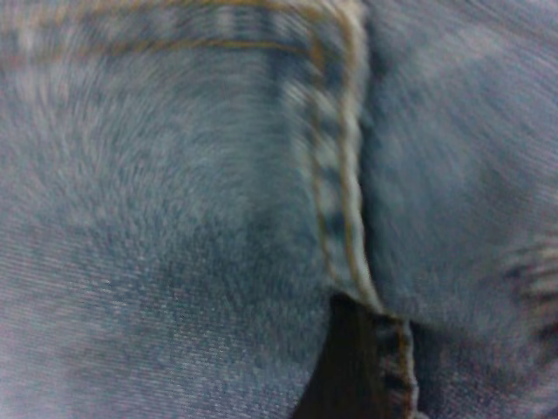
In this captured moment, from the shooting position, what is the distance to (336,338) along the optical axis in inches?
4.11

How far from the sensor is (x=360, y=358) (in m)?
0.10

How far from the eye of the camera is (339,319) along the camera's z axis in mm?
111

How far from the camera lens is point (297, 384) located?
4.92 inches

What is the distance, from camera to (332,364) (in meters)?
0.10

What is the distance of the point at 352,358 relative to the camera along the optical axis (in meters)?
0.10

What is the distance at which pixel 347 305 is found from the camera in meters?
0.12

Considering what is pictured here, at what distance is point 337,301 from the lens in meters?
0.12
